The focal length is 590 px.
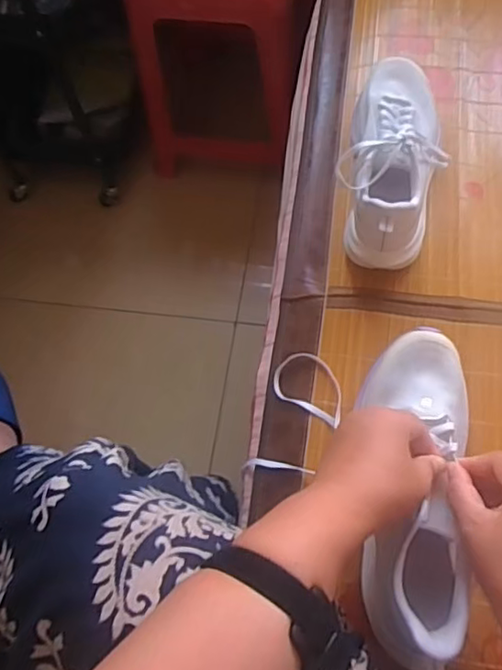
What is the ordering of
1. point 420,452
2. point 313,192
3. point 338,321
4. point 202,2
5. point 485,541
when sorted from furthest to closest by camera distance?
point 202,2 → point 313,192 → point 338,321 → point 420,452 → point 485,541

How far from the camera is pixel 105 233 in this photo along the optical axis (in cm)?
136.1

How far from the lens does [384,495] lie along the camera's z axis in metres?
0.402

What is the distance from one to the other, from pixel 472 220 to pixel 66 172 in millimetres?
1027

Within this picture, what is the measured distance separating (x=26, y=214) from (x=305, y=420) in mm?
1030

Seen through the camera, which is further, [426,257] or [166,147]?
[166,147]

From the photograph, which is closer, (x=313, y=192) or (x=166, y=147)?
(x=313, y=192)

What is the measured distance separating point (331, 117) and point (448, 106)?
0.489 feet

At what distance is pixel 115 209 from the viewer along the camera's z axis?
1362 mm

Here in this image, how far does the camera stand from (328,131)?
29.45 inches

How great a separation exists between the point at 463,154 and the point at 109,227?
0.896m

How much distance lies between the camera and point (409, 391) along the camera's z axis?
533mm

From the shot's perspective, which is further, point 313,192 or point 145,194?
point 145,194

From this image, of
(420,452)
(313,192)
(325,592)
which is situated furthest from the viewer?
(313,192)

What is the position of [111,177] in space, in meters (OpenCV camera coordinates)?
(-0.320, -0.362, 1.331)

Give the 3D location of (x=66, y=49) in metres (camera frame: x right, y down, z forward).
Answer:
(-0.337, -0.522, 1.047)

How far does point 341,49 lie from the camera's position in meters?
0.807

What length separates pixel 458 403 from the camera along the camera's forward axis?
0.520 metres

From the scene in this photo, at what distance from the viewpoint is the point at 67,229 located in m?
1.367

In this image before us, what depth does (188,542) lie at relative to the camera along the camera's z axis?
0.403 m

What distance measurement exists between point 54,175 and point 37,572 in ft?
3.782

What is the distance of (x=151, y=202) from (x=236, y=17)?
49.3 centimetres

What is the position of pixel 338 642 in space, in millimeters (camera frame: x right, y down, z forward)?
(56, 194, 385)
